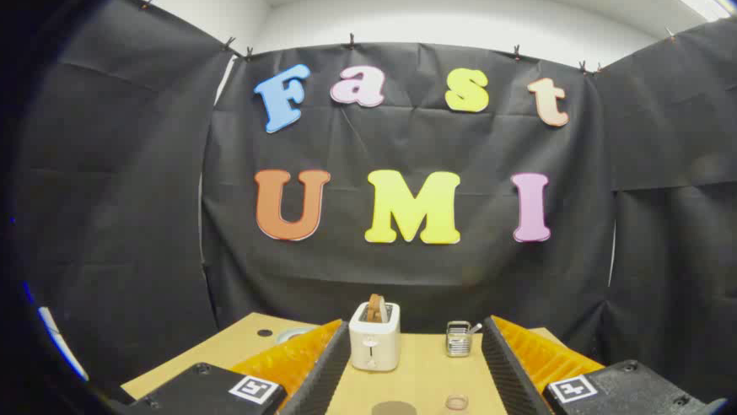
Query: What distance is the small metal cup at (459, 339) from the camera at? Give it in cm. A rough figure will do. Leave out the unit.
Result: 65
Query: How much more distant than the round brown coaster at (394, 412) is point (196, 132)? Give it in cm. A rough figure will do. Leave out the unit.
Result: 69
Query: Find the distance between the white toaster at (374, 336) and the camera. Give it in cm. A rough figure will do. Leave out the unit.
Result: 59
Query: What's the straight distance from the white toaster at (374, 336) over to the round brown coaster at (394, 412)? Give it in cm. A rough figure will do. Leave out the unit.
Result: 22
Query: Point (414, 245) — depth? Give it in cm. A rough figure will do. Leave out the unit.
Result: 98
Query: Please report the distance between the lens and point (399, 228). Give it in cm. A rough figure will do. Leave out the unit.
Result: 100
